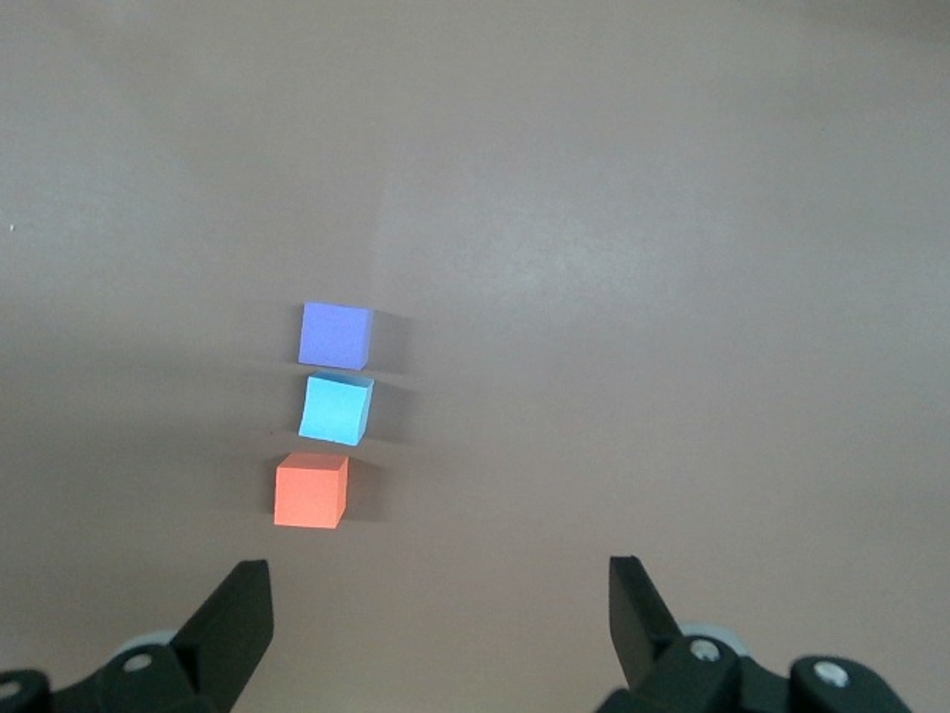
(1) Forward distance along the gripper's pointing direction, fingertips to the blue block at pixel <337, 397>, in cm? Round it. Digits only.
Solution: 41
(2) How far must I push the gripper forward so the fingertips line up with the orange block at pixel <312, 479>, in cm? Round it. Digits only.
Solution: 40
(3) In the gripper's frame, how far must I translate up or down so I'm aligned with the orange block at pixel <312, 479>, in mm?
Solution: down 108
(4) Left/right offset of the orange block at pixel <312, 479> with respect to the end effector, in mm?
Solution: left 152
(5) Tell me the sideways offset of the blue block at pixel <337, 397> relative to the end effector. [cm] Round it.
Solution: left 12
